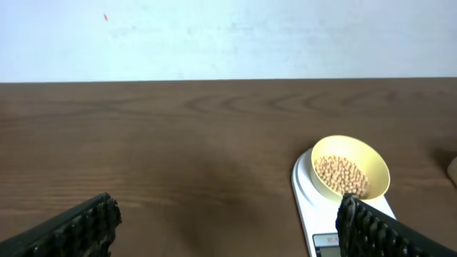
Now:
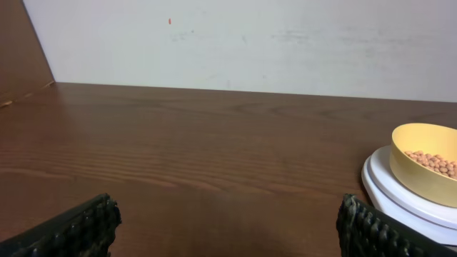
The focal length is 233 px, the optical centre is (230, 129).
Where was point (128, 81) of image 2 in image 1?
[73, 78]
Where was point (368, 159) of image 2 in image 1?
[298, 160]
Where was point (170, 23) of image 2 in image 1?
[106, 19]
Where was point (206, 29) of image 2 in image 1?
[147, 24]
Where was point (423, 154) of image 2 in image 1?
[336, 157]
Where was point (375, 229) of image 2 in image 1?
on the gripper
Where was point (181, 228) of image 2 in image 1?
[152, 245]
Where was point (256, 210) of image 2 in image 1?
[210, 220]
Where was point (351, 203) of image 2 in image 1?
on the gripper
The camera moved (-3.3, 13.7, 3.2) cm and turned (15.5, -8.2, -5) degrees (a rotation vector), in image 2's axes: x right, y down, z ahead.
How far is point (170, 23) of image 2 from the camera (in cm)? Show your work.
Same point in image 1: (106, 19)
Lens distortion: small
Corrected for the turn = (106, 19) rotated by (-15.5, 8.2, 5) degrees = (160, 85)
Parallax in y = 85 − 23 = 62 px
Pixels from centre = 85 − 129 = -44 px
Depth = (focal length × move down − pixels from centre × move ahead) / parallax = (233 × 13.7 − (-44) × 3.2) / 62 = (3192.1 − (-140.8)) / 62 = 3332.9 / 62 = 53.8 cm
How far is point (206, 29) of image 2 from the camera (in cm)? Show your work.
Same point in image 1: (147, 24)
Lens distortion: small
Corrected for the turn = (147, 24) rotated by (-15.5, 8.2, 5) degrees = (194, 91)
Parallax in y = 91 − 29 = 62 px
Pixels from centre = 91 − 129 = -38 px
Depth = (focal length × move down − pixels from centre × move ahead) / parallax = (233 × 13.7 − (-38) × 3.2) / 62 = (3192.1 − (-121.6)) / 62 = 3313.7 / 62 = 53.4 cm
